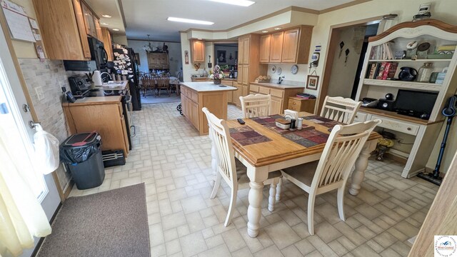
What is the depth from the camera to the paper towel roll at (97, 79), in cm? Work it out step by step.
Edge pixels: (95, 70), (97, 85)
True size across the view ≈ 30.7 cm
Apparent size = √((97 - 95)² + (85 - 70)²) = 15 px
Focal length ≈ 190 px
Depth = focal length · true size / apparent size = 190 · 30.7 / 15 = 388.9 cm
